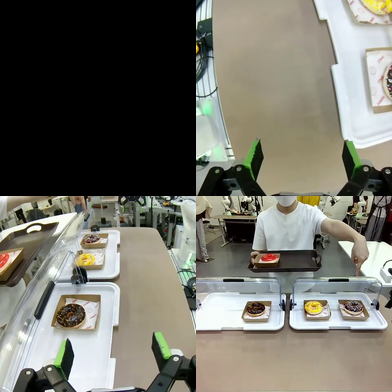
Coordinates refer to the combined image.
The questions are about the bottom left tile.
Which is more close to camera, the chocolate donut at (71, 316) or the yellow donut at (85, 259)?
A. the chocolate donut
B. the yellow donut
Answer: A.
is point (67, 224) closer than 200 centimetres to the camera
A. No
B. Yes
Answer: B.
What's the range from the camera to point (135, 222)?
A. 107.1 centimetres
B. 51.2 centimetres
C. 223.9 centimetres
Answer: C.
